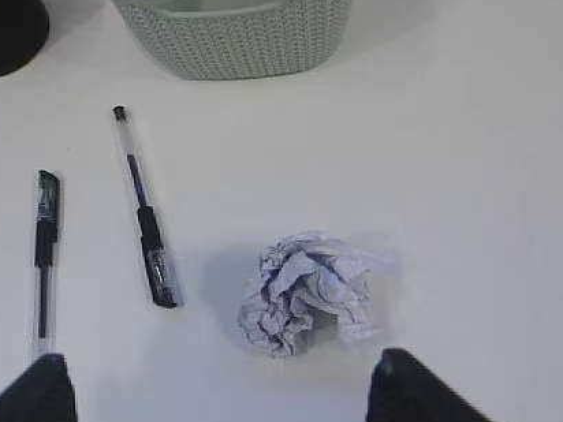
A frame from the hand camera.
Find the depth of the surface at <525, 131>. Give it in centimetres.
Around 39.8 centimeters.
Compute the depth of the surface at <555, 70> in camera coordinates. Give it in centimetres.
It's roughly 41.4 centimeters from the lens.
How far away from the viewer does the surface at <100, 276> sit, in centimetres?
Approximately 39.4 centimeters.
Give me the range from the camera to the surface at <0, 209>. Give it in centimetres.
Its depth is about 42.5 centimeters.
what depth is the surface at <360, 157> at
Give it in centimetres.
40.6 centimeters or so.
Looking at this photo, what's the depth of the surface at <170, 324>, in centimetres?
Its depth is about 37.5 centimeters.
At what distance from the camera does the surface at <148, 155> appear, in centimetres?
42.8 centimeters from the camera.
